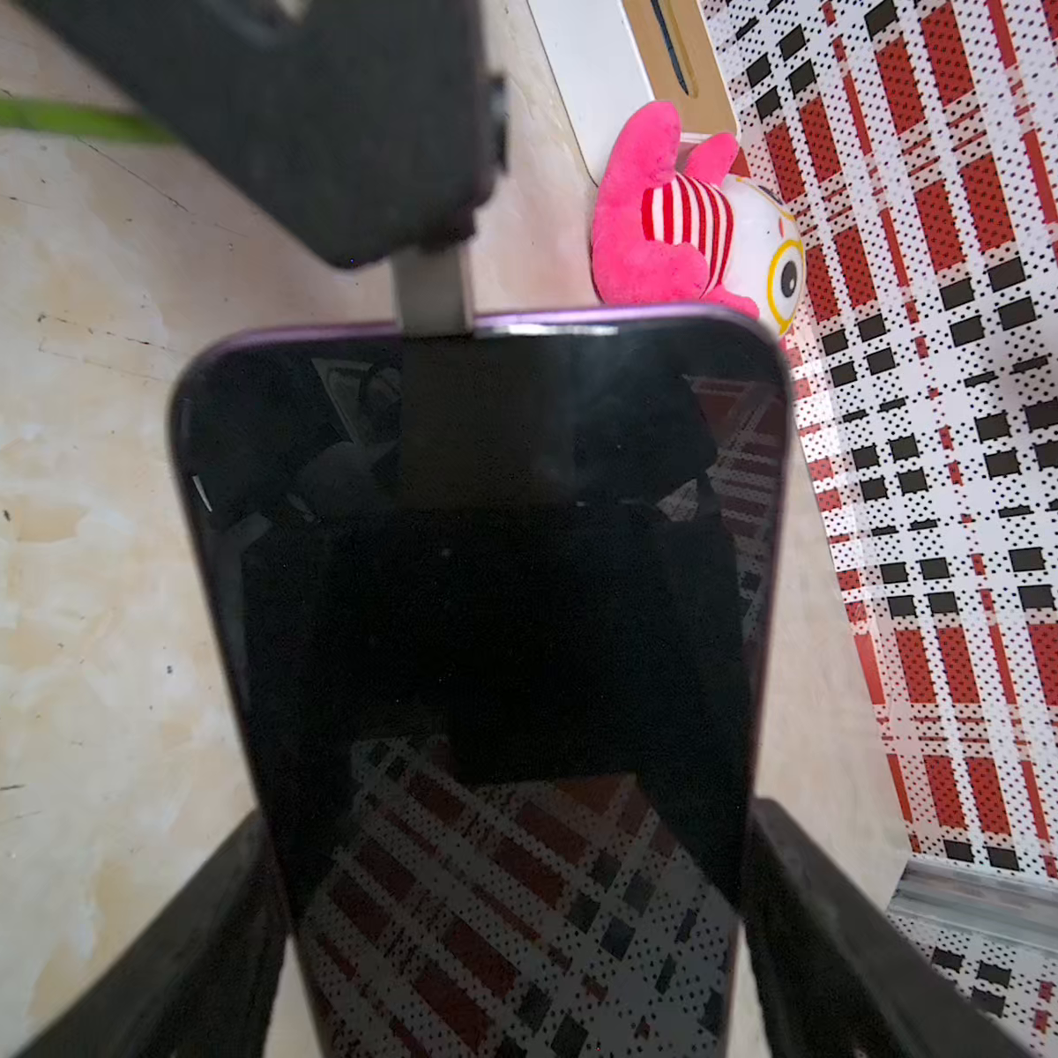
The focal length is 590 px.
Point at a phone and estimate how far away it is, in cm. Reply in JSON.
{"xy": [480, 516], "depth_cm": 7.5}
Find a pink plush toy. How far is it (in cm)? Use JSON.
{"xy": [692, 236], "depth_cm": 36.9}
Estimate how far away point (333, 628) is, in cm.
7.8
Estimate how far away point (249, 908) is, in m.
0.08
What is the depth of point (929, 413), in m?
0.54
